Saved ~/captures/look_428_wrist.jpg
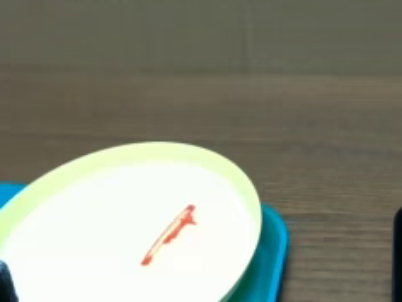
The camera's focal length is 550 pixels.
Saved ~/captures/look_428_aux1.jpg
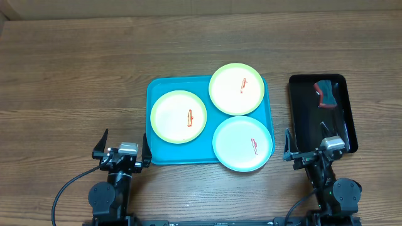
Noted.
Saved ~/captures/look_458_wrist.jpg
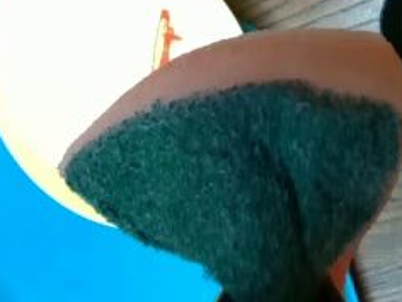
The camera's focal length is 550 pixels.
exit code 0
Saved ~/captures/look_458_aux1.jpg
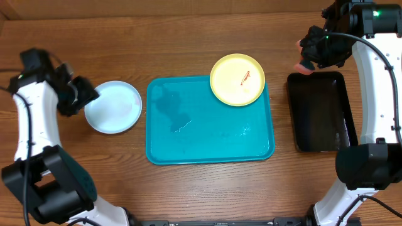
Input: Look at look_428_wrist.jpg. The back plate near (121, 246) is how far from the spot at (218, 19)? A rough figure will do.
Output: ~13 inches
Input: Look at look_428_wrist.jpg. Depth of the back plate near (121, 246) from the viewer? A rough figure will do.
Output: ~15 inches
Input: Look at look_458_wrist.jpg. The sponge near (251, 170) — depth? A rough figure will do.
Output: ~3 inches
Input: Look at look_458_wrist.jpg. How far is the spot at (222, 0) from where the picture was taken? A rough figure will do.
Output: ~12 inches
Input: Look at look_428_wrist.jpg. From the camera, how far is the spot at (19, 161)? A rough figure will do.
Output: ~21 inches
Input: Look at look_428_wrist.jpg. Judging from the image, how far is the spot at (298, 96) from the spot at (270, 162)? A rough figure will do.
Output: ~5 inches
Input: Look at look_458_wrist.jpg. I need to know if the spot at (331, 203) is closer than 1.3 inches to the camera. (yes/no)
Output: No
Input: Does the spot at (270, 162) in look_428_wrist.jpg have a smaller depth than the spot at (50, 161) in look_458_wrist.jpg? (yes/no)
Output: No
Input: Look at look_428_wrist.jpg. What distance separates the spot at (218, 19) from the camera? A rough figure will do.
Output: ~25 inches
